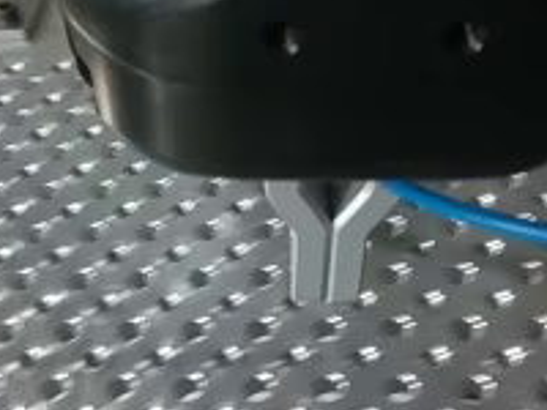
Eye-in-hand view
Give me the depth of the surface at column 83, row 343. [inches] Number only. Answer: 9.9
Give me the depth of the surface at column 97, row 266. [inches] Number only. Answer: 10.7
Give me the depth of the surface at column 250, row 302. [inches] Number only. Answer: 10.1
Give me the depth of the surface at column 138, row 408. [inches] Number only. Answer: 9.2
